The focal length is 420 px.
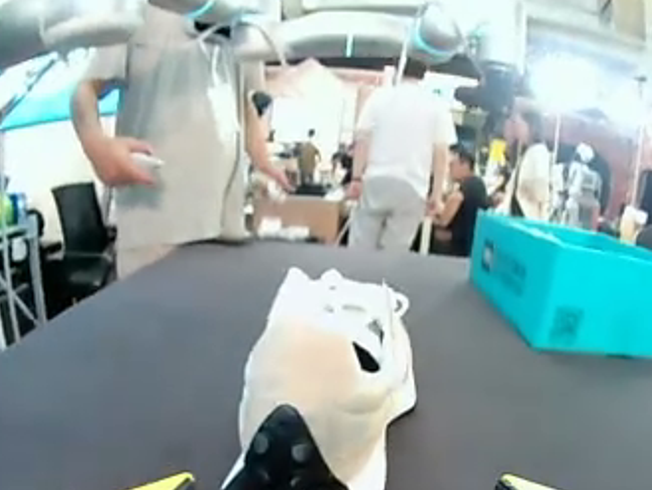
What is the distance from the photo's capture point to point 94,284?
183.5 centimetres

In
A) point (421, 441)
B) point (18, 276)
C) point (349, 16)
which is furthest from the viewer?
point (18, 276)

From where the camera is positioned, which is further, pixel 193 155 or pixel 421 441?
pixel 193 155

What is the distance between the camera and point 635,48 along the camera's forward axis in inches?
165.09

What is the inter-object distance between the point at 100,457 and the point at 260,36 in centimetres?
78.5

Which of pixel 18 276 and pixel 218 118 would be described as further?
pixel 18 276

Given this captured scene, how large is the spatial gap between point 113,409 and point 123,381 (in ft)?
0.163

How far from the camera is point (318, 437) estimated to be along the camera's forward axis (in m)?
0.174

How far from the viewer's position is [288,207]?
2.966m

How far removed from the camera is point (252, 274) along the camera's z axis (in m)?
0.739

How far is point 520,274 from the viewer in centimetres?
55.5

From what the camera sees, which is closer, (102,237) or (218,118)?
(218,118)

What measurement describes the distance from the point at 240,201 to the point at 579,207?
15.309ft

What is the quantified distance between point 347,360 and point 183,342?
1.019ft

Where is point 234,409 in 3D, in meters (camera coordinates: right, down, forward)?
(-0.076, 0.131, 0.315)

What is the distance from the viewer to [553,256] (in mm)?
457

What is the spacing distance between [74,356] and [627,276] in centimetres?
67.6

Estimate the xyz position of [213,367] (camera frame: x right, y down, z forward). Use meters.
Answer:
(-0.112, 0.116, 0.384)

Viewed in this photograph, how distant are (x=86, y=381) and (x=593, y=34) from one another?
634.5 cm

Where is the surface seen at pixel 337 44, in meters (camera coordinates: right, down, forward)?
(0.020, -0.431, 0.819)

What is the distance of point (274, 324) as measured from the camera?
194 millimetres

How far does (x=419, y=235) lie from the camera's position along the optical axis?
9.198 ft

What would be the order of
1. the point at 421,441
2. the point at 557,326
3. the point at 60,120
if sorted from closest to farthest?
the point at 421,441, the point at 557,326, the point at 60,120
